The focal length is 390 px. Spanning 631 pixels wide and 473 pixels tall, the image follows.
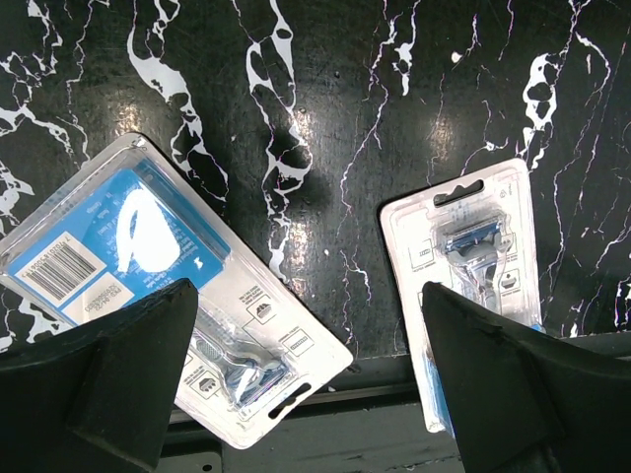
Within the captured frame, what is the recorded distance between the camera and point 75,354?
7.5 cm

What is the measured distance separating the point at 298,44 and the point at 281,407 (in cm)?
22.5

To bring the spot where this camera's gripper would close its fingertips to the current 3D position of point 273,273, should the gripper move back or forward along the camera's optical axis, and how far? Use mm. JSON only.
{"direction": "forward", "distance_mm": 83}

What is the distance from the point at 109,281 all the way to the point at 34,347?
120 millimetres

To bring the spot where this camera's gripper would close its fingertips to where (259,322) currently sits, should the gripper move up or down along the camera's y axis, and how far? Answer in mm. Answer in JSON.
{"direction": "down", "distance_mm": 32}

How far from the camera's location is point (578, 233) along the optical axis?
0.275m

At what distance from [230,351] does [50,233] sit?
114 mm

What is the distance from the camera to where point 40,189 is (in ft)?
0.622

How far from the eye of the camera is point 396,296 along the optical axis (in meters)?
0.257

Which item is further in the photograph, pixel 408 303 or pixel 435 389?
pixel 435 389

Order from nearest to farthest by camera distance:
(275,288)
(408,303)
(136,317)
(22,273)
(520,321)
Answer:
(136,317) → (22,273) → (275,288) → (408,303) → (520,321)

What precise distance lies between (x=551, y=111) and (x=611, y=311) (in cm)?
18.2

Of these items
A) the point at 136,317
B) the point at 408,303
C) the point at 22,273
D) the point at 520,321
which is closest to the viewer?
the point at 136,317

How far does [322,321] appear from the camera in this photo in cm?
25.2

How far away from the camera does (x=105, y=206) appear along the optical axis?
0.595 feet

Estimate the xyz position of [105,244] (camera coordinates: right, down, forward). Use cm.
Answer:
(-10.3, 0.2, 18.7)

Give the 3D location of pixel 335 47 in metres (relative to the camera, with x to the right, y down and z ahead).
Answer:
(0.010, -0.100, 0.199)

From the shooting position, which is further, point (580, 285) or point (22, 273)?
point (580, 285)

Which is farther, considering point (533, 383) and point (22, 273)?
point (22, 273)

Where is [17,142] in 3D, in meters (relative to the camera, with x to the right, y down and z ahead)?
(-0.143, -0.047, 0.181)

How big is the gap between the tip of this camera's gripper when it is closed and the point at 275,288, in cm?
8.7

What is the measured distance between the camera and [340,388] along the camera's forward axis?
0.280 meters

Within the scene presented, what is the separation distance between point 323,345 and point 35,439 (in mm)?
201

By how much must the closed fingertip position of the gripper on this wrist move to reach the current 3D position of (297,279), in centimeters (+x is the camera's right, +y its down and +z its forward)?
(-1.0, 0.5, 8.8)

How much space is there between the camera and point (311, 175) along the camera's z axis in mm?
218

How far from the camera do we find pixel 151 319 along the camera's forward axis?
0.106 m

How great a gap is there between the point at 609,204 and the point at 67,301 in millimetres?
350
